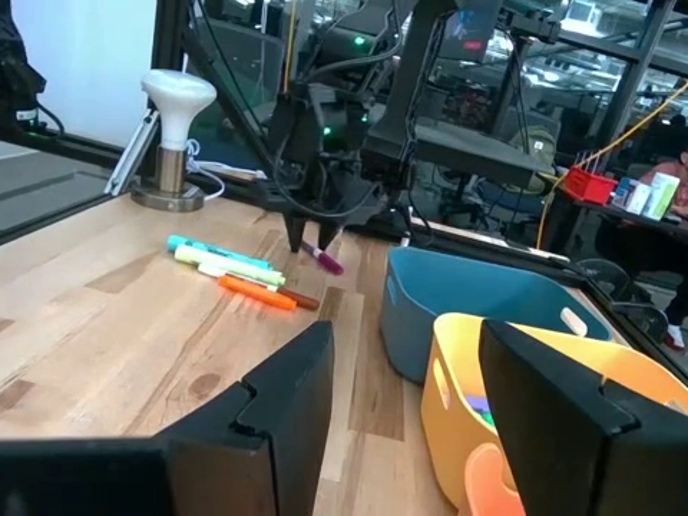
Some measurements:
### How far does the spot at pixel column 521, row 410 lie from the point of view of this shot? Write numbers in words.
eight centimetres

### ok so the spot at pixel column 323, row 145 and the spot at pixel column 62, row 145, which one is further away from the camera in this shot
the spot at pixel column 62, row 145

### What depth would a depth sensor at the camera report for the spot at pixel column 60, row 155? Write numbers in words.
seventy-seven centimetres

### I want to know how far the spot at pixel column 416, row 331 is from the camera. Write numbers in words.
thirty-eight centimetres

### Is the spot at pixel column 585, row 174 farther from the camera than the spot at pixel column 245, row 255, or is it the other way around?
the spot at pixel column 585, row 174

